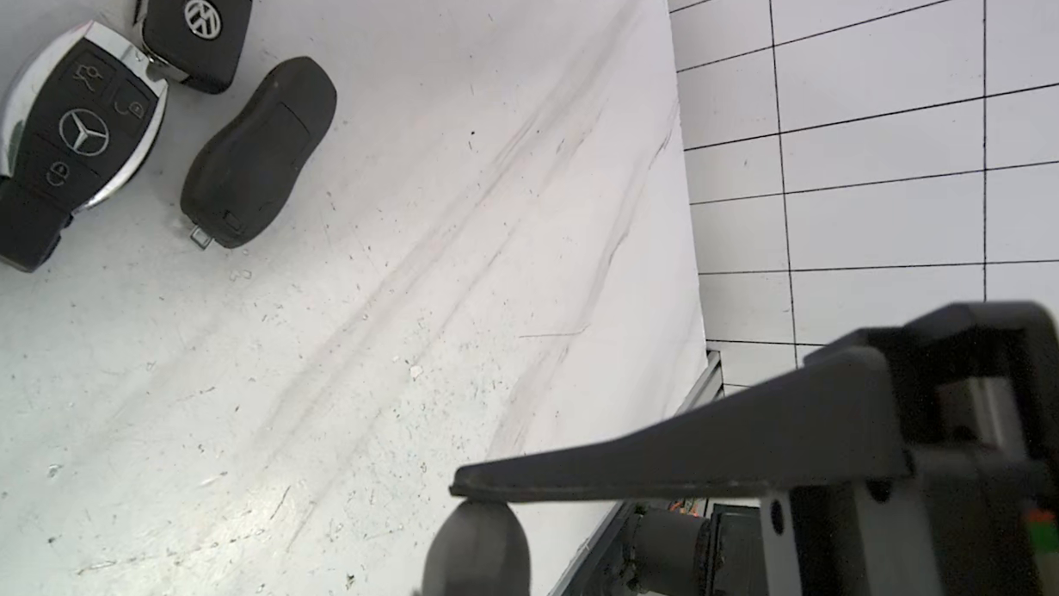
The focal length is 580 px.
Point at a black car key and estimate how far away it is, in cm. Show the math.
Location: (242, 177)
Edges: (226, 126), (293, 185)
Apparent size = √((293 − 226)² + (185 − 126)²) = 89 px
Real size ≈ 3.8 cm
Distance from the camera = focal length × real size / apparent size = 580 × 3.8 / 89 = 24.8 cm
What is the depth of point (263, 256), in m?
0.26
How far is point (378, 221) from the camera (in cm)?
31.9
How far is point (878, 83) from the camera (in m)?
0.57
